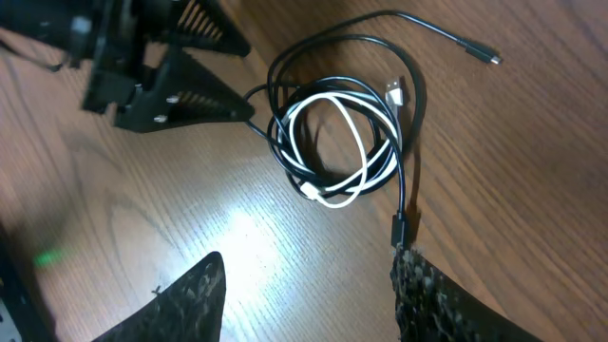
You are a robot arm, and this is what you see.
[request] Does the white coil seen at (334, 205) lie on the left-hand or right-hand side of the gripper?
[reply] It's right for the white coil seen at (334, 205).
[request] How far forward is the white coil seen at (334, 205), measured from the fingertips along where the gripper points?
[reply] About 0.167 meters.
